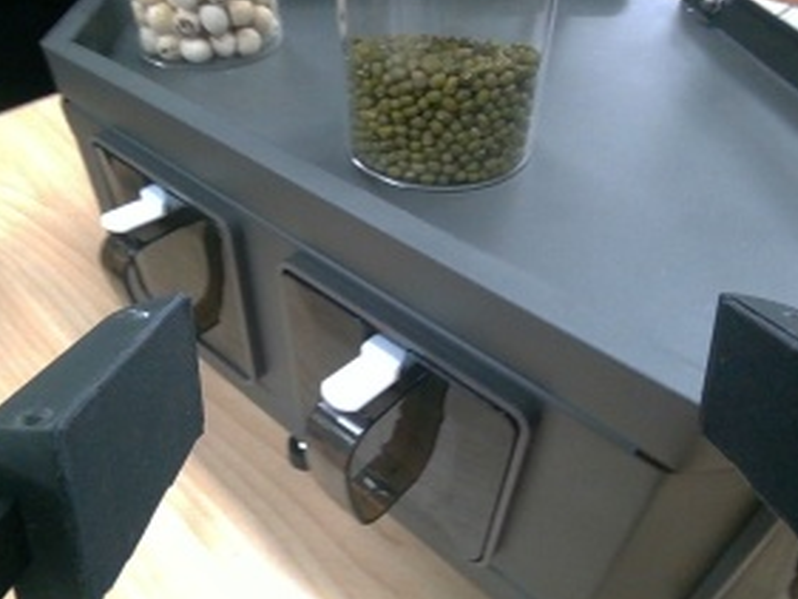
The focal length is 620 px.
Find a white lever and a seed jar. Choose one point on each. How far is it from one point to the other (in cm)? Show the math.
White lever: pixel (353, 387), depth ≈ 15.6 cm
Seed jar: pixel (447, 4), depth ≈ 16.2 cm
Gap across the image ≈ 10.3 cm
Depth gap = 16.2 − 15.6 = 0.6 cm
Straight-line distance = √(gap across the image² + depth gap²) = √(10.3² + 0.6²) = 10.3 cm
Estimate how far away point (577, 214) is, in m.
0.19
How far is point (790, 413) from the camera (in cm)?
7.7
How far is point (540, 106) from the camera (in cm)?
24.1
